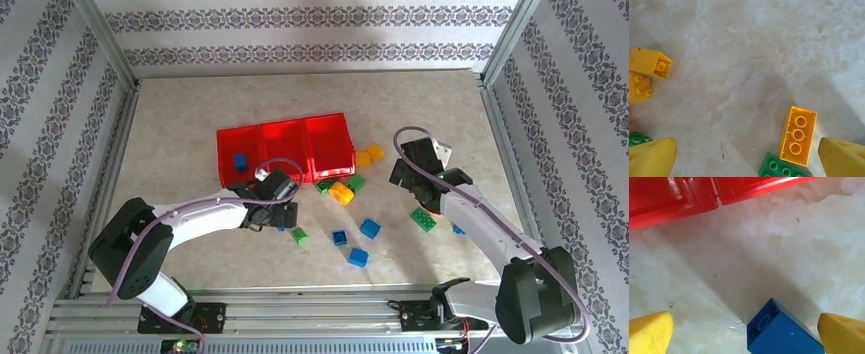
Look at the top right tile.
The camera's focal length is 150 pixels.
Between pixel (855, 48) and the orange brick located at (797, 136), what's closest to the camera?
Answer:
It looks like the orange brick located at (797, 136) is nearer.
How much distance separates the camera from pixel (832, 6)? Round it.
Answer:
23cm, roughly.
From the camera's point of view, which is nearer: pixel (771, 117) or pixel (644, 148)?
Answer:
Pixel (644, 148) is nearer the lens.
